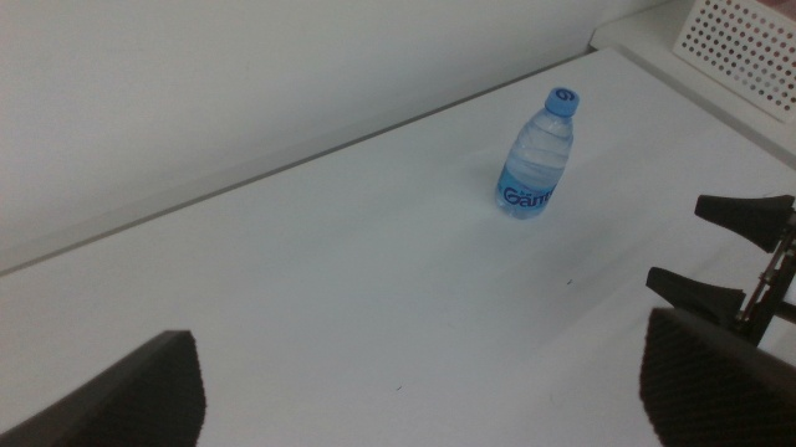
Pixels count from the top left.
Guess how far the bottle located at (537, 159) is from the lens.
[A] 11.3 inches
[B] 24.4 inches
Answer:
[B]
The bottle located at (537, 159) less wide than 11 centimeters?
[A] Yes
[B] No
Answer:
[A]
